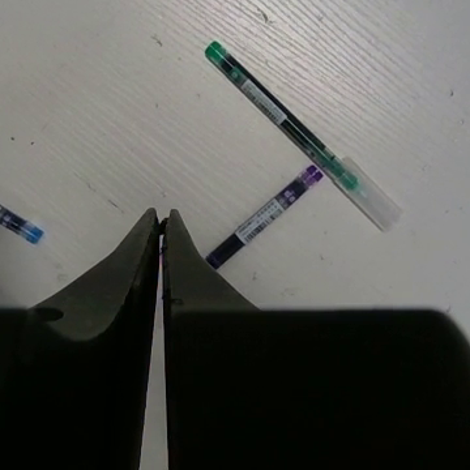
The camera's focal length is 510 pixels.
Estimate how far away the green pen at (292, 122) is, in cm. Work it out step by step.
True span: about 14.2 cm
Endpoints: (212, 43), (394, 222)
Apparent span = sqrt((394 - 212)^2 + (222 - 43)^2) = 255 px
Depth = focal length * true span / apparent span = 510 * 14.2 / 255 = 28.4 cm
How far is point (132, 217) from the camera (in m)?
0.30
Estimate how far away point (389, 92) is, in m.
0.28
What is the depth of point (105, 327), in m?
0.07
